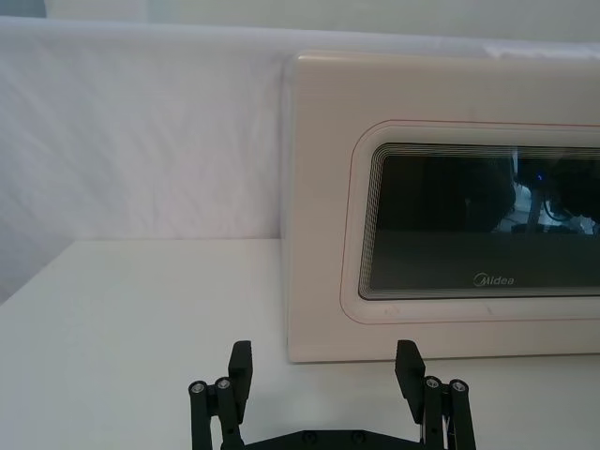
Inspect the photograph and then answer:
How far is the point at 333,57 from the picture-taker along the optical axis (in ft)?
0.704

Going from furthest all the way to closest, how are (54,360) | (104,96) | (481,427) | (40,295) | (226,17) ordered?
(226,17)
(104,96)
(40,295)
(54,360)
(481,427)

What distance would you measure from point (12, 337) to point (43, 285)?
94 mm

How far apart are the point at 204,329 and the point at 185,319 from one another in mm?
30

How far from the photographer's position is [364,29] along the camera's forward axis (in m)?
0.581

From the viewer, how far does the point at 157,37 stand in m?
0.459

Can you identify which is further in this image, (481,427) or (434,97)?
(481,427)

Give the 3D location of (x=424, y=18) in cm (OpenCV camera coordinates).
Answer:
(19.3, -32.9, 58.8)

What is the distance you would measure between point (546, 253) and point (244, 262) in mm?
345

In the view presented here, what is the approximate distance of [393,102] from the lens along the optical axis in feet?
0.741

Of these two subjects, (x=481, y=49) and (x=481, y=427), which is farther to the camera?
(x=481, y=49)

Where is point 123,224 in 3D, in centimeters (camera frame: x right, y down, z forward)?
(-26.5, 0.0, 54.6)

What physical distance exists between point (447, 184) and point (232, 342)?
0.792ft

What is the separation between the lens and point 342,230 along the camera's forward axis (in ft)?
0.833

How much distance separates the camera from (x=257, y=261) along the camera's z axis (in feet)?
1.658

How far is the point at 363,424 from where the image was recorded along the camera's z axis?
269 mm

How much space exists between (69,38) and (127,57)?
0.227 feet

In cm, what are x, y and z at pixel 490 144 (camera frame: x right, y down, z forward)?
(12.4, -5.3, 24.4)

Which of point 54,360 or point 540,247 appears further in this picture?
point 54,360

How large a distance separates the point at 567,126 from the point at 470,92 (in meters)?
0.074

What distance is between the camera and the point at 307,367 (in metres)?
0.320

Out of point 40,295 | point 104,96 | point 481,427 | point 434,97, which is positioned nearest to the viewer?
point 434,97

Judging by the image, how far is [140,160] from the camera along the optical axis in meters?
0.514
